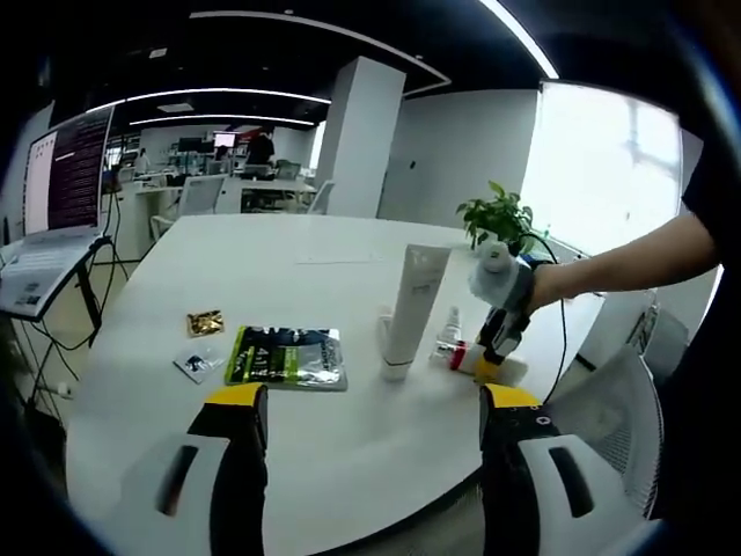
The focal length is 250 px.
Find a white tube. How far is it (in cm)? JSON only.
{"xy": [412, 307], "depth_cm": 27.0}
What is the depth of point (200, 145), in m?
3.988
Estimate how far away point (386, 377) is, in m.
0.317
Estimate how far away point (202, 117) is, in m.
4.277
